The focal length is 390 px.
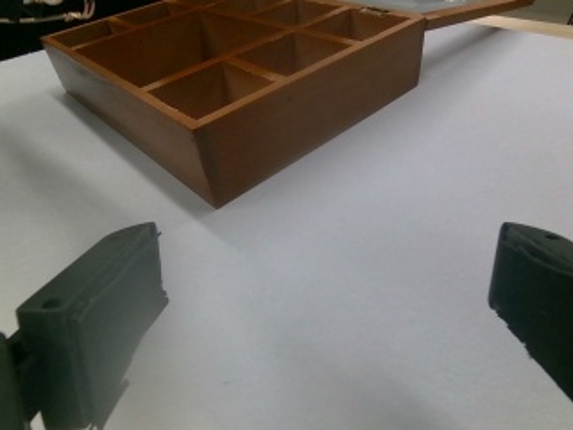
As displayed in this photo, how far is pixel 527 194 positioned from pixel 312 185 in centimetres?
11.2

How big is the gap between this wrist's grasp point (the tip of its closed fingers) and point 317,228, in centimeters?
8.4

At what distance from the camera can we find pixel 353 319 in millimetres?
156

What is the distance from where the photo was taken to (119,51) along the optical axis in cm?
32.3

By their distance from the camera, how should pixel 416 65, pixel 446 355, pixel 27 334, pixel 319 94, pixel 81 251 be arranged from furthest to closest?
pixel 416 65
pixel 319 94
pixel 81 251
pixel 446 355
pixel 27 334

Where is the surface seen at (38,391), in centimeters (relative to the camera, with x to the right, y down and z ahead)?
(-3.9, 2.8, 6.2)

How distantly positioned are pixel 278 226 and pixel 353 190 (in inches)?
1.88

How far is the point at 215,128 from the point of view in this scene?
19.0 cm

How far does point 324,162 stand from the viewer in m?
0.238

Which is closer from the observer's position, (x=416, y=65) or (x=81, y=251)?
(x=81, y=251)

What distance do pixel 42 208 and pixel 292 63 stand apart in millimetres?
194

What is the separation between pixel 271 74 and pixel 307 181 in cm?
6.5

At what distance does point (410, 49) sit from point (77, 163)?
247 mm

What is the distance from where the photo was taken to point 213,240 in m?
0.199

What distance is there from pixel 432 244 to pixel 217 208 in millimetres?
113

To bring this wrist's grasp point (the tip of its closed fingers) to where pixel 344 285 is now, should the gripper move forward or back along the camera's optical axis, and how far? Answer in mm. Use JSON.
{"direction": "forward", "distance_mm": 56}

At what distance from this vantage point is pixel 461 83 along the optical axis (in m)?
0.293

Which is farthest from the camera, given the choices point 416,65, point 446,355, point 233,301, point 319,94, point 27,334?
point 416,65

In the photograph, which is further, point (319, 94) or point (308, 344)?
point (319, 94)

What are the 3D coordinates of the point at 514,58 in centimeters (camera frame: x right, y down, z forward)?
(18.7, -12.8, 31.4)

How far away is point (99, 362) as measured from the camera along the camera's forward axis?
0.065 meters

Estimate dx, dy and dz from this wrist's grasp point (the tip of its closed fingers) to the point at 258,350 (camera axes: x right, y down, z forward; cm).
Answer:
(-2.0, 4.6, 3.8)

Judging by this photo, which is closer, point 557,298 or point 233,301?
point 557,298

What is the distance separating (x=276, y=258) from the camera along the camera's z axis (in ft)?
0.606

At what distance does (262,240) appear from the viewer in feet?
0.638

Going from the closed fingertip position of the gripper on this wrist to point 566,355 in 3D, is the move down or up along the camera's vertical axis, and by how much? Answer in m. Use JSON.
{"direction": "down", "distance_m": 0.018}

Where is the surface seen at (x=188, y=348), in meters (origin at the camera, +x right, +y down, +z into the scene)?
(-0.039, 0.053, 0.155)
